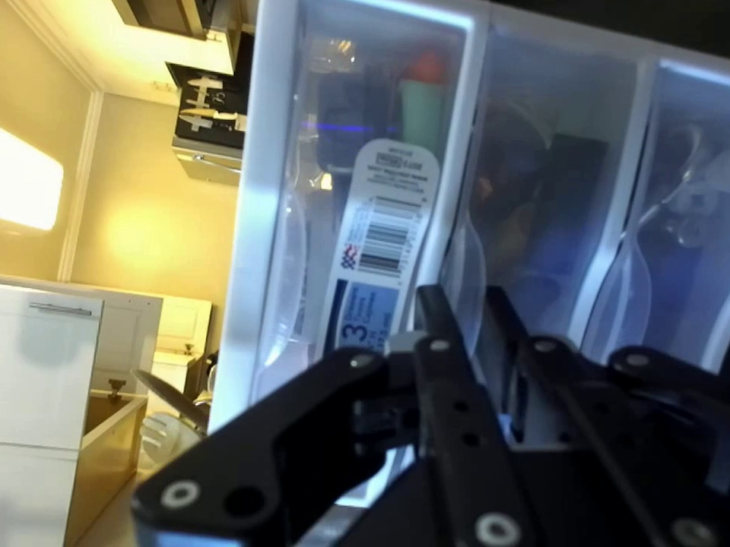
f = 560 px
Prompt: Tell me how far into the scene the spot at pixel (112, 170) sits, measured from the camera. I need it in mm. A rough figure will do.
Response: 3771 millimetres.

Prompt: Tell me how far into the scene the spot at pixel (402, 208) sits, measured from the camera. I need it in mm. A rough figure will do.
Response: 167 millimetres.

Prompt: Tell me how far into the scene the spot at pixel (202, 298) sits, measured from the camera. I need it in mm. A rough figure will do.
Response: 3813 millimetres.

